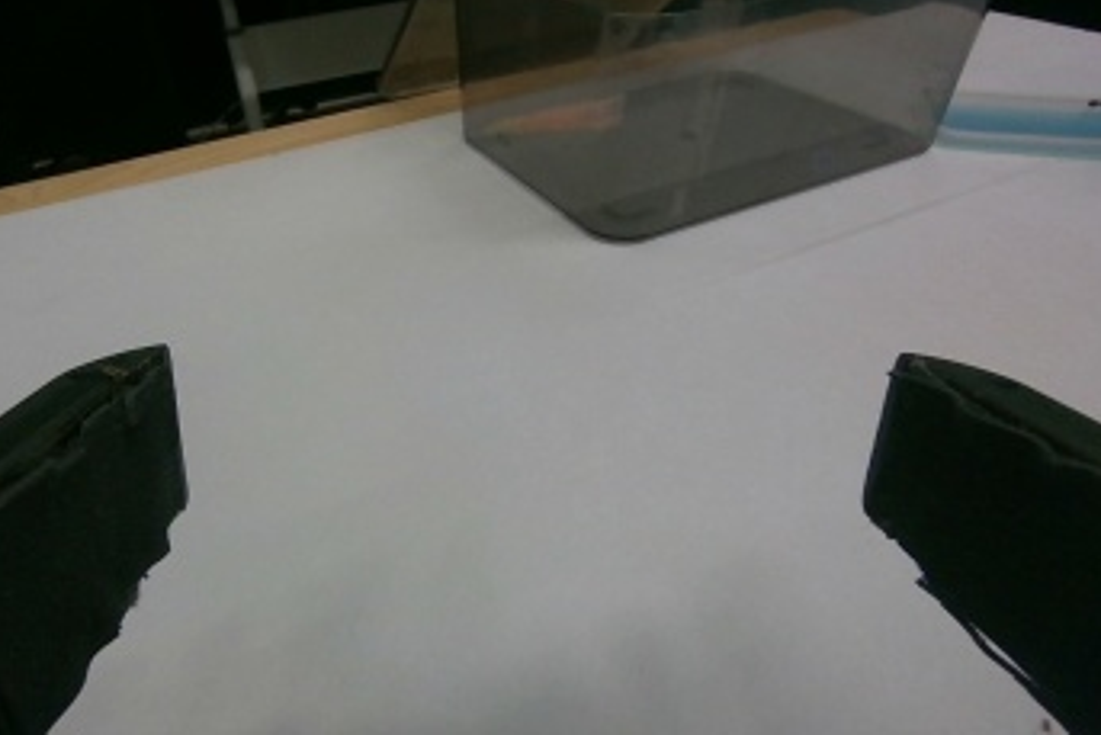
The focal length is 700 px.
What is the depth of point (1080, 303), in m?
0.271
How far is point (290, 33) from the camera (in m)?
1.641
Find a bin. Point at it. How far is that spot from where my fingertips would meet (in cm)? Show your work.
Where the fingertips would meet: at (518, 396), depth ≈ 11.4 cm
Bin: at (723, 88), depth ≈ 29.0 cm
Forward = object depth - fingertip depth = 29.0 - 11.4 = 17.6 cm
Right of the fingertips ≈ 10.1 cm
Down from the fingertips ≈ -11.7 cm
Total distance = √(forward² + right² + down²) = √(17.6² + 10.1² + (-11.7)²) = 23.4 cm
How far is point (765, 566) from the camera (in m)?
0.188
